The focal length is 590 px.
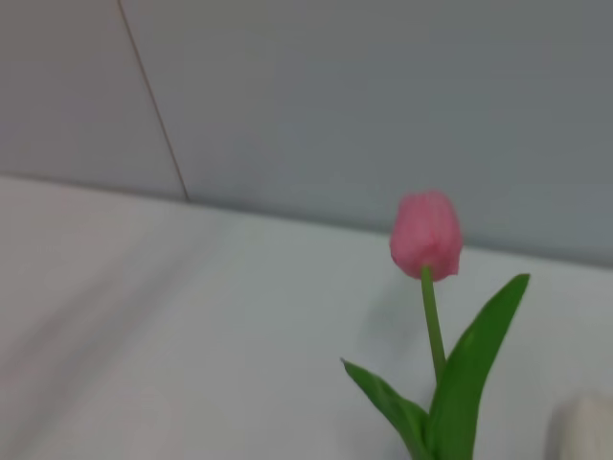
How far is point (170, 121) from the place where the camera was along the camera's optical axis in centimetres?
57.9

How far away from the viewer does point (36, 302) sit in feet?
1.803

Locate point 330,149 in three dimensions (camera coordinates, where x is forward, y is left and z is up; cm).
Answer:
(51.3, -3.5, 6.4)

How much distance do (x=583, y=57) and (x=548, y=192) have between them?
0.110 m

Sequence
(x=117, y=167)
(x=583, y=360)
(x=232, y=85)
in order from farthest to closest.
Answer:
(x=117, y=167) > (x=232, y=85) > (x=583, y=360)

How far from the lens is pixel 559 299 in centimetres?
45.2

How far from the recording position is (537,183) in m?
0.450

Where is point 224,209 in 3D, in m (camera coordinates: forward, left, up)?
(0.623, 0.069, 0.016)

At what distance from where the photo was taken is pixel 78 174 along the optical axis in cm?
71.2

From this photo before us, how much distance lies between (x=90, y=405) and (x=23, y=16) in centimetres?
37.0

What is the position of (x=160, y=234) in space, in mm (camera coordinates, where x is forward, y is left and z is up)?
(601, 131, -10)

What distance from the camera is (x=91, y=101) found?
610mm

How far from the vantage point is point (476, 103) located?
0.427 meters

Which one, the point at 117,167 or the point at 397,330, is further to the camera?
the point at 117,167

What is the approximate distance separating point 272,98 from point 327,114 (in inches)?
1.96

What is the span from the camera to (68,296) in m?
0.548

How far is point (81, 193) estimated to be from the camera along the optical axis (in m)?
0.679

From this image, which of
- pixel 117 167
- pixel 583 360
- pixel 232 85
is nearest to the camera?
pixel 583 360

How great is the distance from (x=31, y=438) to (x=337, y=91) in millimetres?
346

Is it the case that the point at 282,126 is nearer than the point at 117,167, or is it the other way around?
the point at 282,126

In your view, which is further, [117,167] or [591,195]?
[117,167]

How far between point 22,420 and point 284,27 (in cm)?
35.5

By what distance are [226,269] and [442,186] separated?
20.5 centimetres
